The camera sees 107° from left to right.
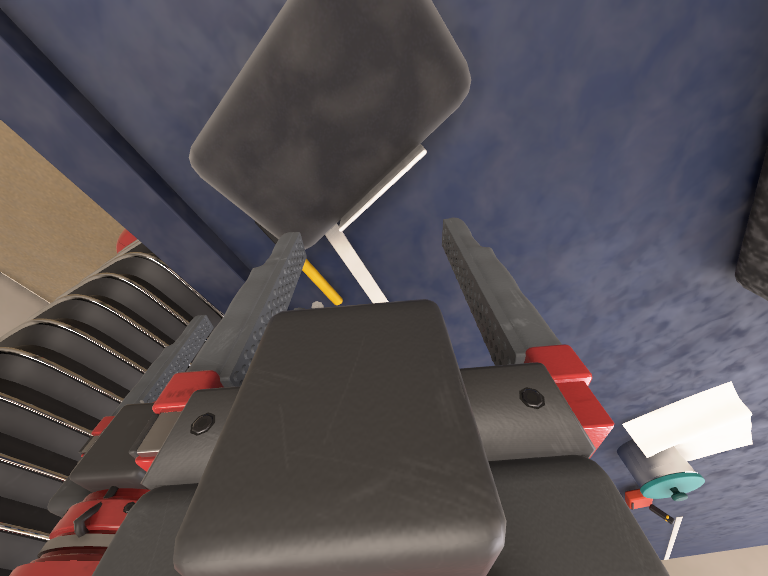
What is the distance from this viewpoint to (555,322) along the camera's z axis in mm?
431

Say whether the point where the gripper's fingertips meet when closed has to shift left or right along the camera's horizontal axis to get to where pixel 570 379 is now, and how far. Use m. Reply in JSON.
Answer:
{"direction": "right", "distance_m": 0.053}

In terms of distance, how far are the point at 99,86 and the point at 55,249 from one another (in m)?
1.375

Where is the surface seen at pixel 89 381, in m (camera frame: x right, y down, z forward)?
(-0.573, 0.182, 0.552)

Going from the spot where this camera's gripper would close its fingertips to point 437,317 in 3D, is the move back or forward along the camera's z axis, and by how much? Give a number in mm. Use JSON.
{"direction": "back", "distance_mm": 118}

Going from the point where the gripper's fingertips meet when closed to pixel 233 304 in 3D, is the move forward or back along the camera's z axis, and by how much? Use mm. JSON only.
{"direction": "back", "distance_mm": 58}

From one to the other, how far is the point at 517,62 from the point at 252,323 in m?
0.303

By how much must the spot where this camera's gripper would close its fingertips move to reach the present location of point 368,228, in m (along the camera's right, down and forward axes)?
(-0.011, -0.040, 0.165)

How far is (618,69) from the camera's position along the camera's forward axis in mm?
252

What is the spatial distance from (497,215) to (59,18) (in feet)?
1.371

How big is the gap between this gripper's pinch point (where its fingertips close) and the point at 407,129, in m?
0.112

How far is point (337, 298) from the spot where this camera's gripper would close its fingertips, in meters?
0.223

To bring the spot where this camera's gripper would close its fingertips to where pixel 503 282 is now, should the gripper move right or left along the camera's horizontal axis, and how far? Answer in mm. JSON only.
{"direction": "right", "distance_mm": 51}

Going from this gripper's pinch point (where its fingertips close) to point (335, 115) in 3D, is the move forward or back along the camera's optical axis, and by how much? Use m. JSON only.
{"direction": "forward", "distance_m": 0.048}

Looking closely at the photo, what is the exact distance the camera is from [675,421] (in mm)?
586

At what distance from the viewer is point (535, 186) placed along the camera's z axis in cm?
31.0

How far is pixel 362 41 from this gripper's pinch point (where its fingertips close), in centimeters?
13.8

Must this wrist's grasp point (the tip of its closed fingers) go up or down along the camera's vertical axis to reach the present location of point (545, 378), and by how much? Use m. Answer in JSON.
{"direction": "down", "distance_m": 0.048}

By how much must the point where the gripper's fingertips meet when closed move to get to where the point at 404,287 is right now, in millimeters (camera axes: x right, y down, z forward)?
(34, 28, 217)

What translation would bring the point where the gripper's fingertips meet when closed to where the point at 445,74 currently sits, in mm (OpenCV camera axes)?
(50, -123, 36)
